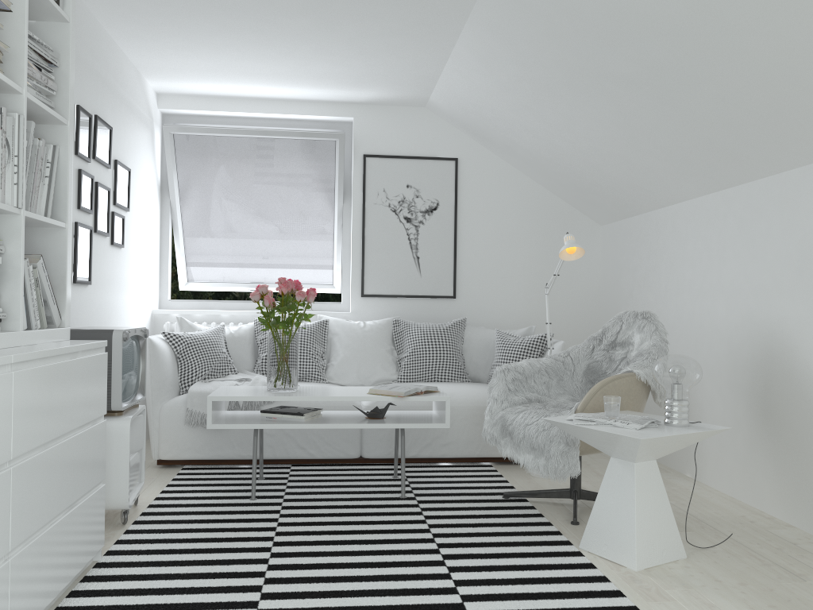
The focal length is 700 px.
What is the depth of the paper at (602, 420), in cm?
280.7
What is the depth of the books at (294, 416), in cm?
369.6
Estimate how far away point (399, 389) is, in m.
3.686
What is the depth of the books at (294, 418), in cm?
369.3
